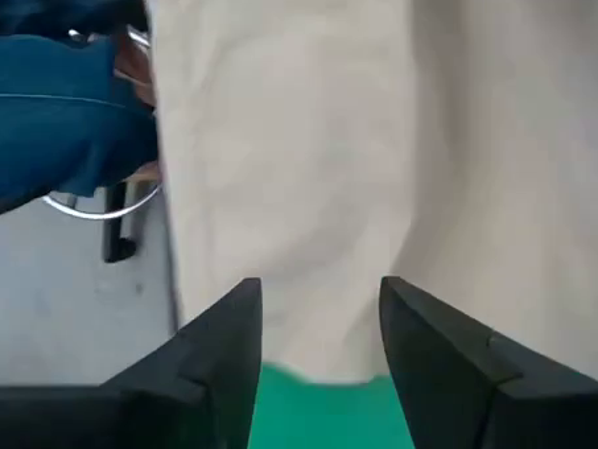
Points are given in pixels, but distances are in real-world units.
How far from point (543,277) is point (48,155)? Answer: 52.2 cm
How far from point (572,359) is point (36,347)? Answer: 154.0 cm
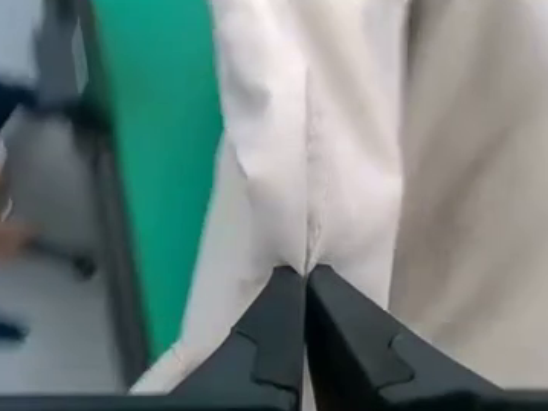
How far from point (173,9) is point (156,12)? Answer: 1.1 cm
How far from point (318,280) is point (212,144)? Answer: 23.9 cm
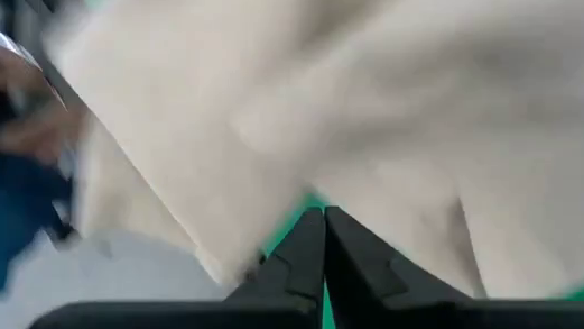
How far from point (392,46) is point (521,122)? Answer: 11.3 cm
How far from point (438,164) is point (481,85)? Answer: 5.6 cm
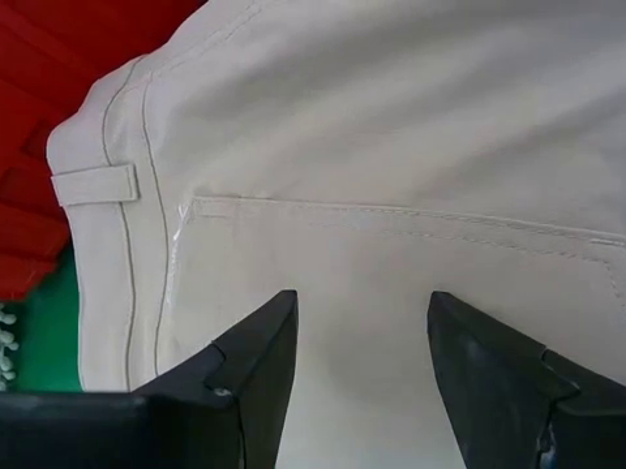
How far from point (77,447) is point (44,150)? Answer: 26.0 cm
How far from point (8,121) is point (526,368)? Answer: 26.7 cm
